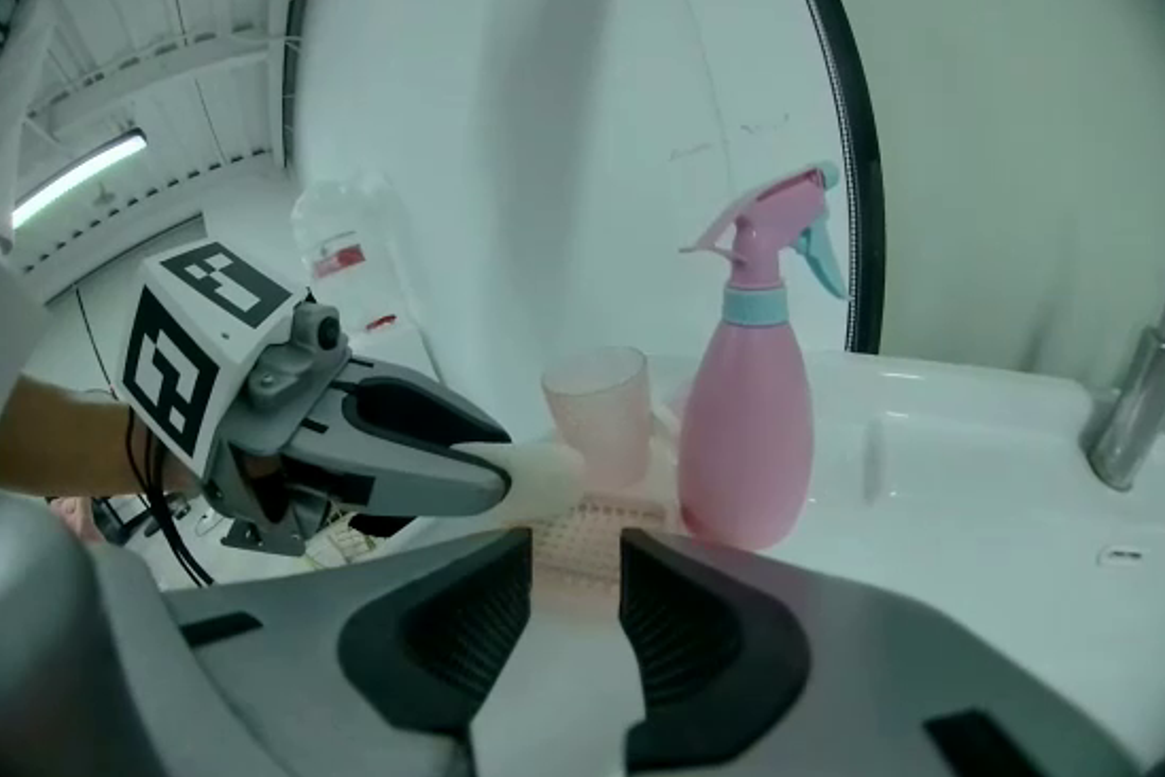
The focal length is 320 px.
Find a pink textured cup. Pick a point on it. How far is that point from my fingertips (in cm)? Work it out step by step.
Where the fingertips would meet: at (551, 519), depth ≈ 10.7 cm
Pink textured cup: at (590, 425), depth ≈ 21.0 cm
Forward = object depth - fingertip depth = 21.0 - 10.7 = 10.3 cm
Right of the fingertips ≈ 2.0 cm
Down from the fingertips ≈ -1.5 cm
Total distance = sqrt(forward^2 + right^2 + down^2) = sqrt(10.3^2 + 2.0^2 + (-1.5)^2) = 10.6 cm
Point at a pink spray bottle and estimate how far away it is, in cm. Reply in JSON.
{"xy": [745, 455], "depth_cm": 14.3}
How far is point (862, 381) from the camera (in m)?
0.23
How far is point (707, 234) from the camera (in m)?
0.13
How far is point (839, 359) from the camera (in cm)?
23.2
